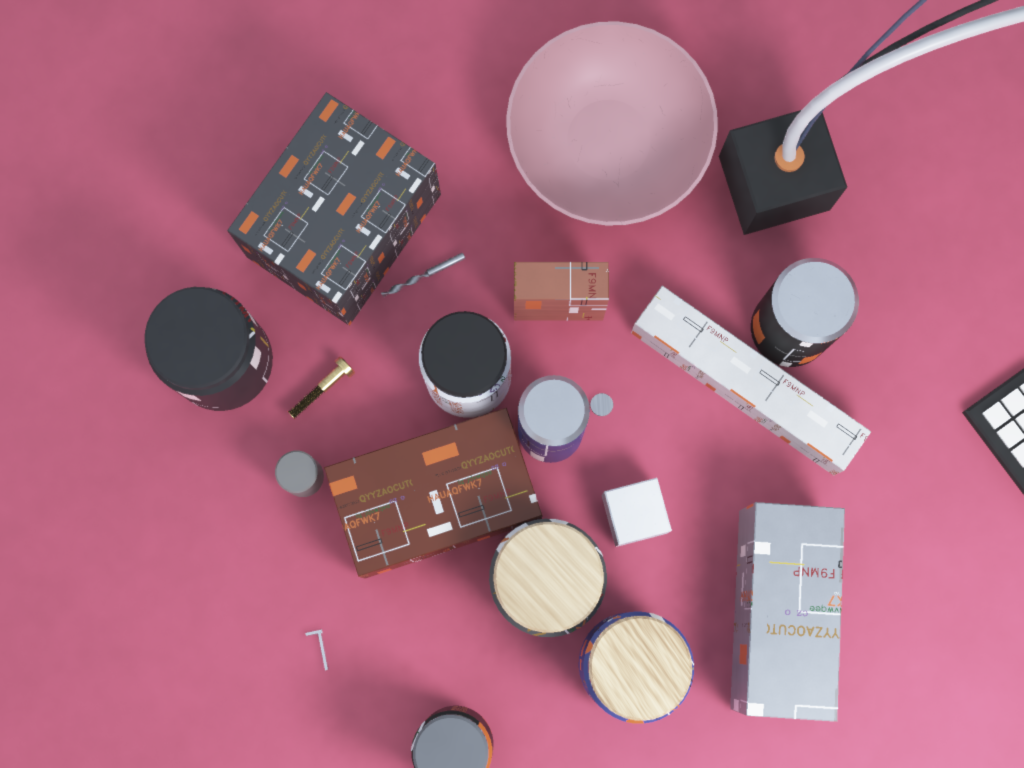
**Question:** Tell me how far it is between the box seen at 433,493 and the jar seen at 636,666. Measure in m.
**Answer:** roughly 0.21 m

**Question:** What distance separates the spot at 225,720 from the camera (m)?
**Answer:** Depth: 1.30 m.

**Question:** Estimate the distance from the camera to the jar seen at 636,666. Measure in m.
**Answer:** Depth: 1.19 m.

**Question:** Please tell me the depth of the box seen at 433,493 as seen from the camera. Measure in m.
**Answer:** Approximately 1.27 m.

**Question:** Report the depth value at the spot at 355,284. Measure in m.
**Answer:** That's 1.27 m.

